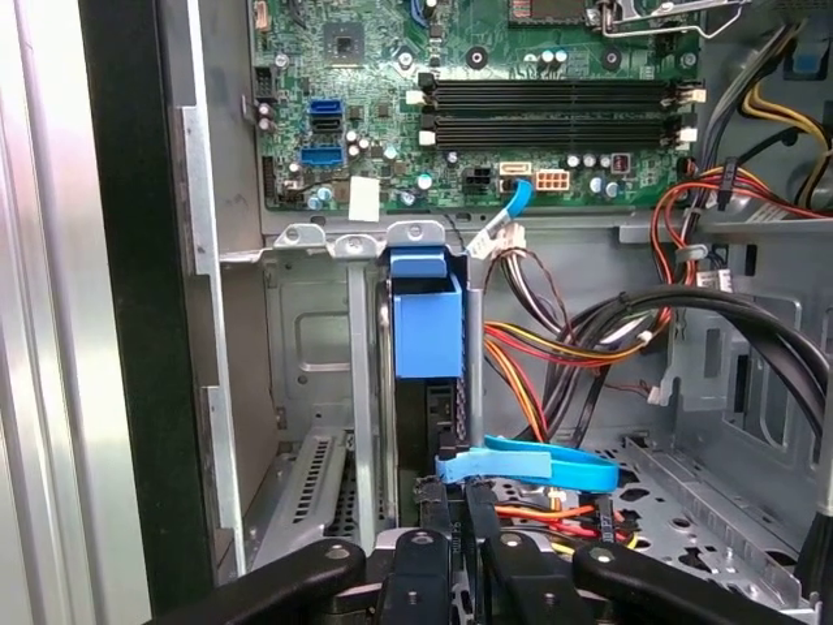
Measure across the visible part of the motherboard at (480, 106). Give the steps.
Real size ≈ 24.4 cm
Endpoints: (254, 106), (693, 106)
Size in the image = 693 - 254 = 439 px
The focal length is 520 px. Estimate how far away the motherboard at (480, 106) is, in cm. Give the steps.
Depth = focal length · real size / size in the image = 520 · 24.4 / 439 = 28.9 cm
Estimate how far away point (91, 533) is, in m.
0.335
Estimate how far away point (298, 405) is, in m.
0.321
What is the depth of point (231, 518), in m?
0.156
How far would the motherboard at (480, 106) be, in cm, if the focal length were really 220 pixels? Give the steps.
Depth = focal length · real size / size in the image = 220 · 24.4 / 439 = 12.2 cm
